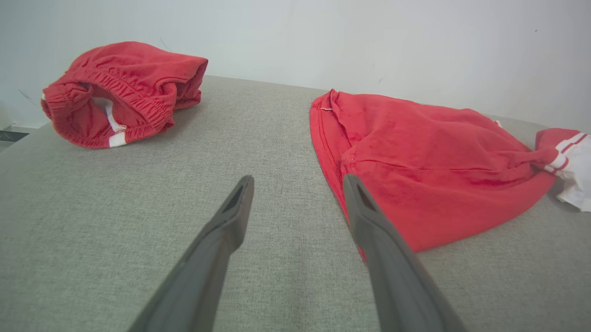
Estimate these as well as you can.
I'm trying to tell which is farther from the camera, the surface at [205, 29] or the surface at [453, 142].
surface at [205, 29]
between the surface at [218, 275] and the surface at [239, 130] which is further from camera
surface at [239, 130]
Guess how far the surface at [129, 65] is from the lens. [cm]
21.3
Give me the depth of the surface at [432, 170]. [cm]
24.5
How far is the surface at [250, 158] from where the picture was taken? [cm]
24.7
